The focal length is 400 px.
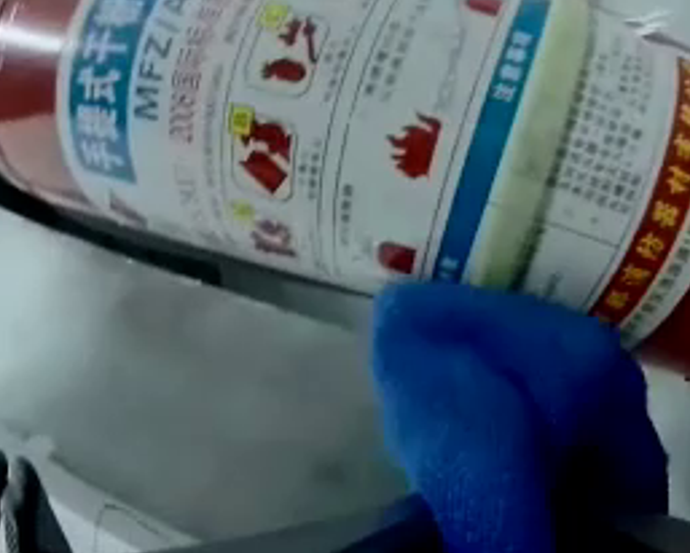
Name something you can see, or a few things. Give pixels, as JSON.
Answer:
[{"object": "fleecy blue cloth", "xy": [514, 438]}, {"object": "red cylindrical metal fire extinguisher", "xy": [460, 140]}]

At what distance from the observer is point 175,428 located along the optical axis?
0.525 m

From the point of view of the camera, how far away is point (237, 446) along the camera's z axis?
0.508 meters

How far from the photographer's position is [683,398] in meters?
0.215

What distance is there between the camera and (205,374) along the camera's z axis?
0.602 m

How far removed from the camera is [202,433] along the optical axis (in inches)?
20.53

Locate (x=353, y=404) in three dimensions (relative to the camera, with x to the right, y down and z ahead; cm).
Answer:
(0.5, 17.7, 57.1)

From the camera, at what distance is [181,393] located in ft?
1.879

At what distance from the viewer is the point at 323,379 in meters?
0.608

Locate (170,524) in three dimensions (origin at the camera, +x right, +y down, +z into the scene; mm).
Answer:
(-206, 257, 421)

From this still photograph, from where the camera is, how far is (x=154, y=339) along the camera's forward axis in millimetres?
652
